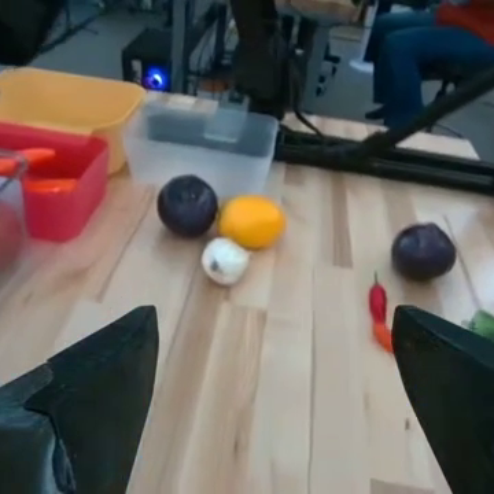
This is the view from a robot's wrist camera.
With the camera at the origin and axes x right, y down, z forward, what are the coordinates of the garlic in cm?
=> (-1.1, 0.8, 43.0)
